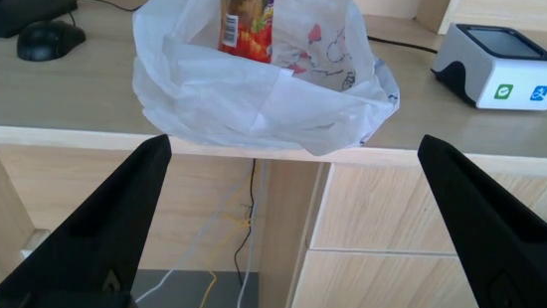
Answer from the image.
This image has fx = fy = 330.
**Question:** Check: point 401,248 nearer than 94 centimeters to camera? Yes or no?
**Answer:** yes

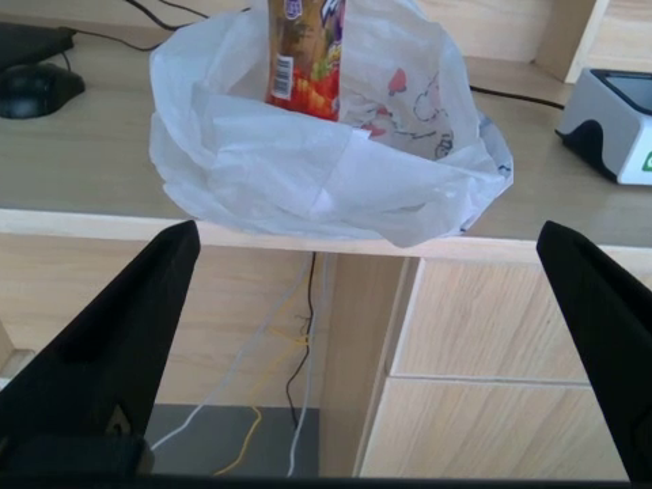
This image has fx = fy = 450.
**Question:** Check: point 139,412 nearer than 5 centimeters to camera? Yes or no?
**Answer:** no

